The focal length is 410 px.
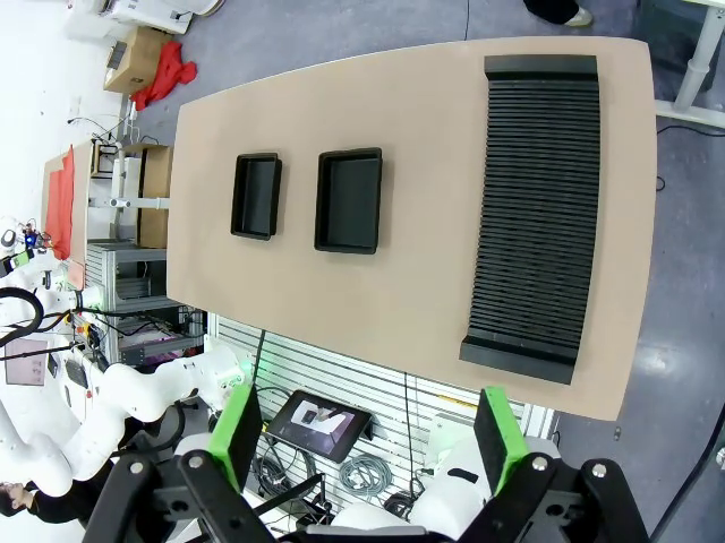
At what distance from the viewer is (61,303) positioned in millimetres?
1616

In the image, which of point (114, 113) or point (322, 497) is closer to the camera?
point (322, 497)

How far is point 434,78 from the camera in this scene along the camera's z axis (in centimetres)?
64.4

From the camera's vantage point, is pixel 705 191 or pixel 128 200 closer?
pixel 705 191

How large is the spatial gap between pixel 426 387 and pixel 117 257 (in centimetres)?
175.0

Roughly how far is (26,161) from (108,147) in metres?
0.751

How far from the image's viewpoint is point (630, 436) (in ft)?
4.054

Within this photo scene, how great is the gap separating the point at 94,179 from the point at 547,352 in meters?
3.518

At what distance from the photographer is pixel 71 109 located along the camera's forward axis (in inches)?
101.31

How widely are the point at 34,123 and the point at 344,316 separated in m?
3.348

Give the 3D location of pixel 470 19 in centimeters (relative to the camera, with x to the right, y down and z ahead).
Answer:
(45.9, -111.4, 142.0)

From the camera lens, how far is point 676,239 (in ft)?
3.635

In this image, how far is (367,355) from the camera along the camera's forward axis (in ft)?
2.519

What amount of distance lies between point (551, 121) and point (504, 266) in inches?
9.21

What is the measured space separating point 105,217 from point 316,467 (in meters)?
2.844

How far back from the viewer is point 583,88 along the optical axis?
1.603ft

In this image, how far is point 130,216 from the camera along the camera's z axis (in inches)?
104.39

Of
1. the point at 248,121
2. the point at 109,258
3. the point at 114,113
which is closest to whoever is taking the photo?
the point at 248,121

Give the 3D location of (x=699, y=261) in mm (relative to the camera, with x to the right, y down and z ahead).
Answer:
(1179, -72, 1065)

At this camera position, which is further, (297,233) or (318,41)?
(318,41)

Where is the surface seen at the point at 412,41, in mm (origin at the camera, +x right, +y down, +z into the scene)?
(224, -1069, 1564)

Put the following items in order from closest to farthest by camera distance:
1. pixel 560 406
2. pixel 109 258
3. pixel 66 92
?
pixel 560 406
pixel 109 258
pixel 66 92

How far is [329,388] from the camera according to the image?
1.006 meters
